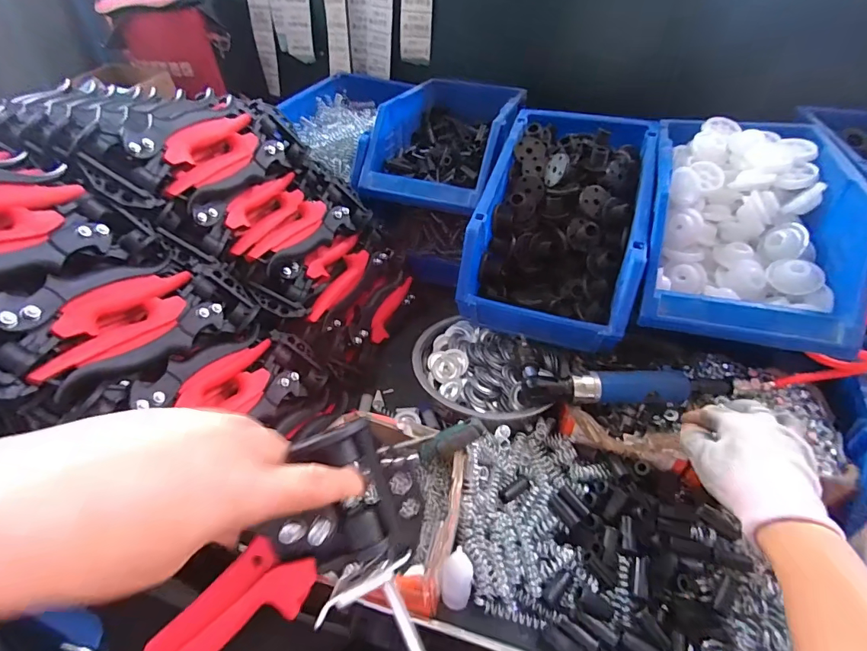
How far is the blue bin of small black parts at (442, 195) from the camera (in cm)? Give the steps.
Opposite edges: (359, 193), (525, 91)
Real size ≈ 33.1 cm
Size in the image = sqrt((525 - 359)^2 + (193 - 91)^2) = 195 px
Focal length ≈ 430 px
Distance from the camera = focal length * real size / size in the image = 430 * 33.1 / 195 = 73.0 cm
